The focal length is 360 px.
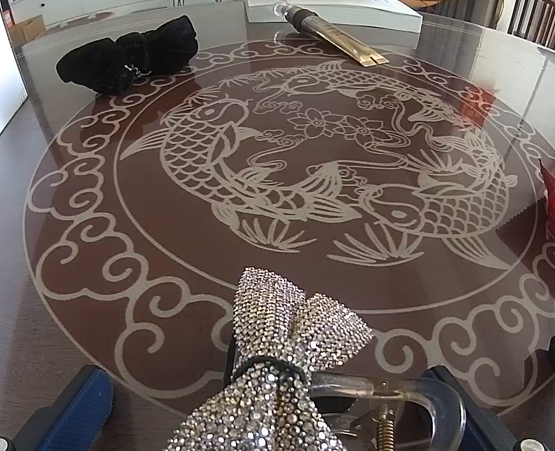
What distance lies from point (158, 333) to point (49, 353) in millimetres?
46

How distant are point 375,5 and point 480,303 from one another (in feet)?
1.28

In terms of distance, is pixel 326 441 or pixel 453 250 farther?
pixel 453 250

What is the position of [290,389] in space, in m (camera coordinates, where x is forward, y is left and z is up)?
(0.073, -0.003, -0.035)

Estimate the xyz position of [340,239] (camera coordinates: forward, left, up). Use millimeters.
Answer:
(156, -27, -6)

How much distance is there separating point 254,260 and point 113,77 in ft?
0.61

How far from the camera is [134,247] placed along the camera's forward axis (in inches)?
5.90

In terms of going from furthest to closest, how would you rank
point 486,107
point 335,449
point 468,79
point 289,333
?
1. point 468,79
2. point 486,107
3. point 289,333
4. point 335,449

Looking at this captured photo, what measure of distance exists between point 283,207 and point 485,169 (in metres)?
0.13

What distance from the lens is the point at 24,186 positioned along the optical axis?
180 mm

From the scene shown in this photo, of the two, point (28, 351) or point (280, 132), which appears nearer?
point (28, 351)

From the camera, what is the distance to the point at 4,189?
178 mm

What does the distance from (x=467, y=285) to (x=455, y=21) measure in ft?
1.77

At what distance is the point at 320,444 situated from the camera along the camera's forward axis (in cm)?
6.3

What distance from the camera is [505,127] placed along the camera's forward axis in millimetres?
242

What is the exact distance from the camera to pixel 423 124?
0.23m

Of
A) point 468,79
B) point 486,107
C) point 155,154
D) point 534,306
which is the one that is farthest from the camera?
point 468,79

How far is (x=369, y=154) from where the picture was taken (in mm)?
199

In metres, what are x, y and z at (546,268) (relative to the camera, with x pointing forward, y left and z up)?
(0.150, -0.139, -0.018)

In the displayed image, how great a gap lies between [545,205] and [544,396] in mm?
127

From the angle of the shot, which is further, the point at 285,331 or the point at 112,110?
the point at 112,110

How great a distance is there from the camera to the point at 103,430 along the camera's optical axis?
97 mm

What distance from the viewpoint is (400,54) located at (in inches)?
12.62
